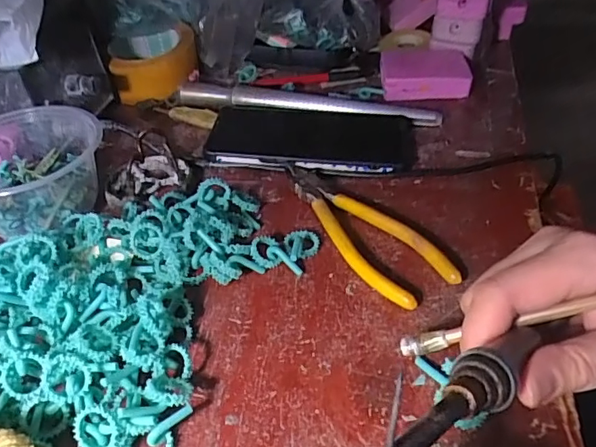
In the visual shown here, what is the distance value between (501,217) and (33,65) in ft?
1.231

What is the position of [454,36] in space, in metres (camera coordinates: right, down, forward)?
(0.161, -0.193, 0.547)

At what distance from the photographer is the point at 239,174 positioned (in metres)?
0.422

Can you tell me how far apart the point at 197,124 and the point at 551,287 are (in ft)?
1.134

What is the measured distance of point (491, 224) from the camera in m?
0.366

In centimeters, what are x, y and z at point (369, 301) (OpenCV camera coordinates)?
(4.2, 4.7, 30.9)

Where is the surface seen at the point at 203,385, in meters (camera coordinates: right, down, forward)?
(-0.050, 0.086, 0.265)

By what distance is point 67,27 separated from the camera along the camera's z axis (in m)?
0.422

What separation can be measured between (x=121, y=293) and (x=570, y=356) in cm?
23.1

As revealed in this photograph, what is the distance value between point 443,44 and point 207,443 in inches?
18.55

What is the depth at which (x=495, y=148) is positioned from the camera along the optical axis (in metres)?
0.442

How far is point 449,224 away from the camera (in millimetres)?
367

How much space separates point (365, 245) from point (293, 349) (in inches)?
3.84

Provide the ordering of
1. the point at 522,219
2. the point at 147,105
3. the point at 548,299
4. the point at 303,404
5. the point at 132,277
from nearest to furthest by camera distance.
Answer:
the point at 548,299 < the point at 303,404 < the point at 132,277 < the point at 522,219 < the point at 147,105

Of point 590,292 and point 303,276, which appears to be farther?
point 303,276

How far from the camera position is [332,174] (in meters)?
0.416

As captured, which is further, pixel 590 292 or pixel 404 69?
pixel 404 69

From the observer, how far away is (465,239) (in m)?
0.350

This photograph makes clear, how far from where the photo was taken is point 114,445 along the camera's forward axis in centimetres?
22.7

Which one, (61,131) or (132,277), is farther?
(61,131)

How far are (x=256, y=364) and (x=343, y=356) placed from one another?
0.154 ft

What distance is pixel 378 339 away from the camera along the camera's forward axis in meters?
0.288

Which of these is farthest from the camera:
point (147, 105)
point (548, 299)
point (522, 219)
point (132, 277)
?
point (147, 105)
